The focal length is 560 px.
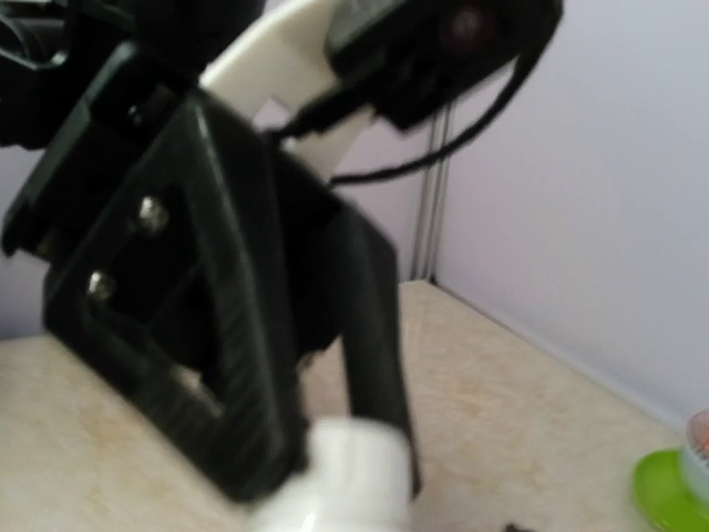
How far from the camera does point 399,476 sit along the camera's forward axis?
3.64 inches

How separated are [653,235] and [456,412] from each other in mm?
321

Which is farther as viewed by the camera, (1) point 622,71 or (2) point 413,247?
(2) point 413,247

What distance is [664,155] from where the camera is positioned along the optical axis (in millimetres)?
611

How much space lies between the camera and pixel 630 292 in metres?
0.671

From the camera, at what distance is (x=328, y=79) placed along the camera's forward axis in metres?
0.153

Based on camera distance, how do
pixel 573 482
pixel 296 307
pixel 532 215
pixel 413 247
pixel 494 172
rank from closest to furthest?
1. pixel 296 307
2. pixel 573 482
3. pixel 532 215
4. pixel 494 172
5. pixel 413 247

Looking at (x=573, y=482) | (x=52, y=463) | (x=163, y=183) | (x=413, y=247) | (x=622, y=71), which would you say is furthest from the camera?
(x=413, y=247)

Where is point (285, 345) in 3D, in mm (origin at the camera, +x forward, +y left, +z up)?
(96, 11, -13)

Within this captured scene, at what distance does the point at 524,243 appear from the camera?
82.1 cm

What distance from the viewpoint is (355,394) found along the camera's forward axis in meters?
0.121

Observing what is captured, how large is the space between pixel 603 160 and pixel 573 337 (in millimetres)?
248

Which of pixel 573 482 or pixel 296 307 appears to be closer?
pixel 296 307

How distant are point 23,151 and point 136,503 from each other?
448 mm

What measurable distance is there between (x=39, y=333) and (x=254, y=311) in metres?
0.744

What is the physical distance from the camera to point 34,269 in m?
0.682

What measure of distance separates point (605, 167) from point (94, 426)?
669 mm

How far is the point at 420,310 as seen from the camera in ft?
2.795

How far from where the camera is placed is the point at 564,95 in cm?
72.4

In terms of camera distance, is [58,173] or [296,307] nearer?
[58,173]

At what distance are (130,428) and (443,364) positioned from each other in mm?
382

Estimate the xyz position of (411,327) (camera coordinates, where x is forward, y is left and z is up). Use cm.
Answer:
(79.9, -8.9, -8.7)

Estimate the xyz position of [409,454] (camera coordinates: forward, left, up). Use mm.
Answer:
(102, -11, -35)
